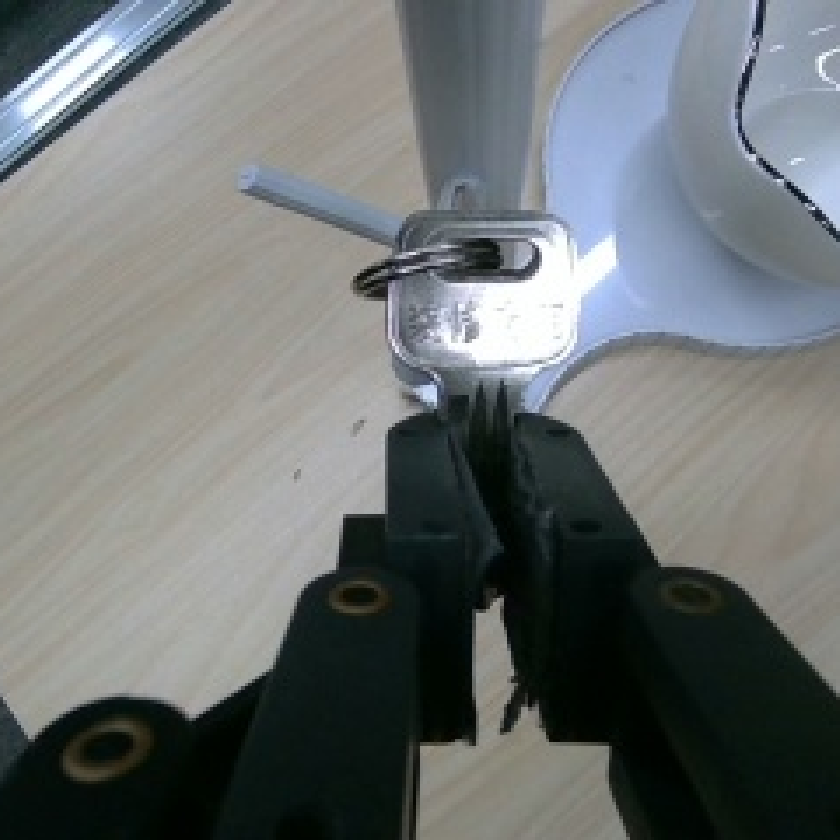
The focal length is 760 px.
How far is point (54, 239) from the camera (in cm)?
36.3
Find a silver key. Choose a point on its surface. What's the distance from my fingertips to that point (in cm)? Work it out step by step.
Where the fingertips would meet: at (481, 471), depth ≈ 11.4 cm
Silver key: at (481, 323), depth ≈ 11.7 cm
Forward = object depth − fingertip depth = 11.7 − 11.4 = 0.3 cm
Right of the fingertips ≈ 0.0 cm
Down from the fingertips ≈ -2.2 cm
Straight-line distance = √(forward² + right² + down²) = √(0.3² + 0.0² + (-2.2)²) = 2.2 cm
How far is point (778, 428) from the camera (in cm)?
31.2
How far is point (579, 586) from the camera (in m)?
0.078
